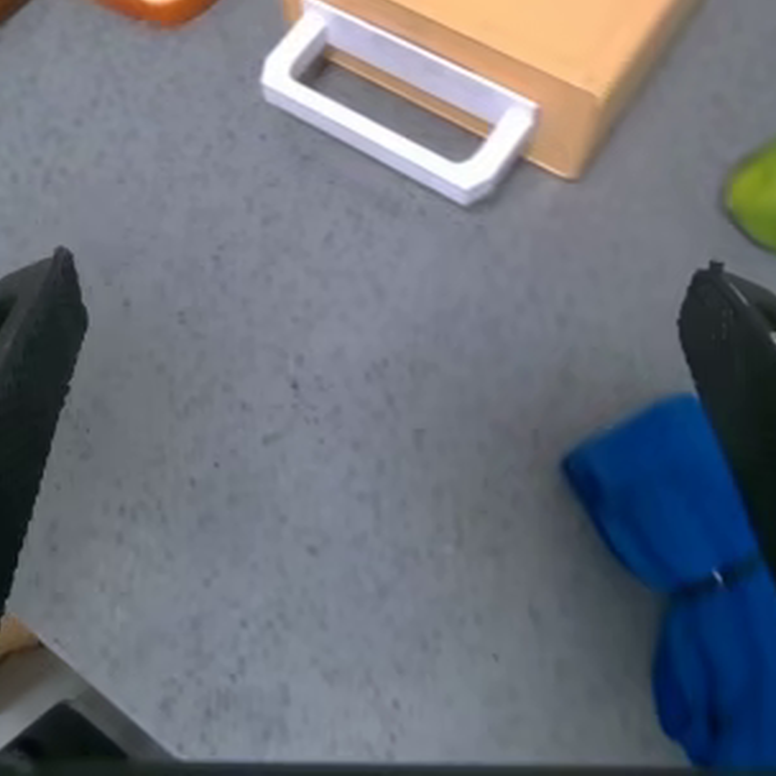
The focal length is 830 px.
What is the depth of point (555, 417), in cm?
41.1
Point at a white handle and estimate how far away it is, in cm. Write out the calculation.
Pixel: (468, 177)
Endpoints: (368, 153), (423, 49)
Size in pixels = √((423 − 368)² + (153 − 49)²) = 118 px
Actual size ≈ 6.4 cm
Distance from the camera = focal length × actual size / size in pixels = 830 × 6.4 / 118 = 45.0 cm
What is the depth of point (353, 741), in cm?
36.2
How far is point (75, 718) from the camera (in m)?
0.388
